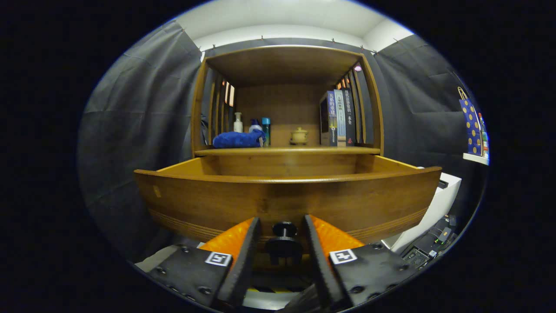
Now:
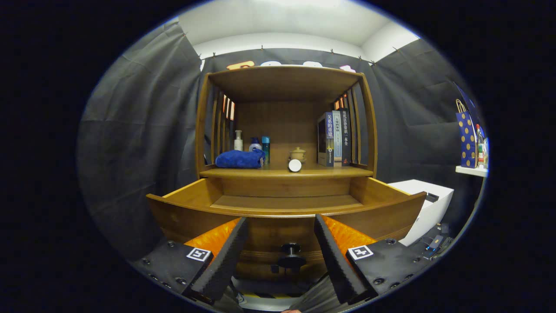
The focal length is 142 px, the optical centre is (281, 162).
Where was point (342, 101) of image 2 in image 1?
[344, 82]
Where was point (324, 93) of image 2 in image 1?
[325, 75]
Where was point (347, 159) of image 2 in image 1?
[352, 139]
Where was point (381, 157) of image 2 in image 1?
[383, 140]
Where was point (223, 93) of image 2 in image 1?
[222, 76]
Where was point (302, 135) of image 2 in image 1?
[304, 117]
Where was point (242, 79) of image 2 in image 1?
[240, 61]
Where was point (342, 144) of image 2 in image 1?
[346, 123]
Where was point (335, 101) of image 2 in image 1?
[337, 83]
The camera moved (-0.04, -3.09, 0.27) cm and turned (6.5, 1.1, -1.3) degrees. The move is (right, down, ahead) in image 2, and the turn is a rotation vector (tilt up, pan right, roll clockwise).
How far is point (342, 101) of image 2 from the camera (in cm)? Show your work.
In image 1: (344, 82)
Lens distortion: too large to triangulate
Depth by eye ≈ 58.7 cm
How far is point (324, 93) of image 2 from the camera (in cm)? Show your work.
In image 1: (325, 75)
Lens distortion: too large to triangulate
Depth by eye ≈ 59.3 cm
